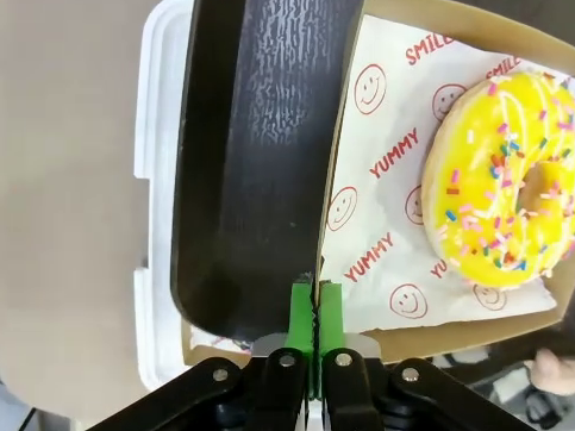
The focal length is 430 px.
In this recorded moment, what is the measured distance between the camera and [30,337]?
499 millimetres

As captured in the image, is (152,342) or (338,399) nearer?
(338,399)

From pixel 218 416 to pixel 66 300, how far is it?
465 mm

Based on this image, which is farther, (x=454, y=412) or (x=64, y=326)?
(x=64, y=326)

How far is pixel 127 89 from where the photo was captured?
39.9 centimetres

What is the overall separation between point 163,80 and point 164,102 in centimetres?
2.2

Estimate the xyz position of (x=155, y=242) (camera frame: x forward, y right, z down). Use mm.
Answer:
(431, -137, 28)

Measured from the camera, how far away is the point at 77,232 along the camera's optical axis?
1.471ft

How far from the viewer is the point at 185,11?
0.356 metres

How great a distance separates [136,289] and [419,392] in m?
0.402

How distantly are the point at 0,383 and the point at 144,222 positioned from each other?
1973 mm

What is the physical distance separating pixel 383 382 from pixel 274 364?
2.7cm

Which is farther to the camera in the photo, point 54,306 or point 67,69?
point 54,306

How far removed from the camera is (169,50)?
0.373m

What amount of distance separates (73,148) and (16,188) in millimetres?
97

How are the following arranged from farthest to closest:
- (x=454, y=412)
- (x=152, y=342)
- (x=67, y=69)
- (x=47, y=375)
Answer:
(x=47, y=375)
(x=152, y=342)
(x=67, y=69)
(x=454, y=412)

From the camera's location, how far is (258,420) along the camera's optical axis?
0.082 meters

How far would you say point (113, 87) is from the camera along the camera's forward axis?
0.398 meters

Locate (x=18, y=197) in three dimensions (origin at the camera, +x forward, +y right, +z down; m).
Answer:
(0.434, -0.315, -0.020)

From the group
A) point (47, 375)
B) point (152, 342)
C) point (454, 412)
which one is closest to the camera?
point (454, 412)

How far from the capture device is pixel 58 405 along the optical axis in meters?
0.540

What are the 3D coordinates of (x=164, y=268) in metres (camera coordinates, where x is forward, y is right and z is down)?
(0.448, -0.132, 0.057)

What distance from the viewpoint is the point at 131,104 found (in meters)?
0.403
